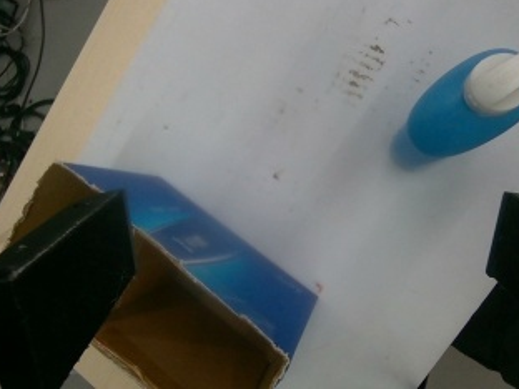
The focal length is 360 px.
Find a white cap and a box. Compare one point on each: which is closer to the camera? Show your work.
White cap: at (498, 87), depth: about 19.8 cm
Box: at (202, 329), depth: about 41.1 cm
Depths: 19.8 < 41.1
Closer: white cap
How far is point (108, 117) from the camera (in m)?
0.475
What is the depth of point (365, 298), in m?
0.401
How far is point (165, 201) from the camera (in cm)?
37.9
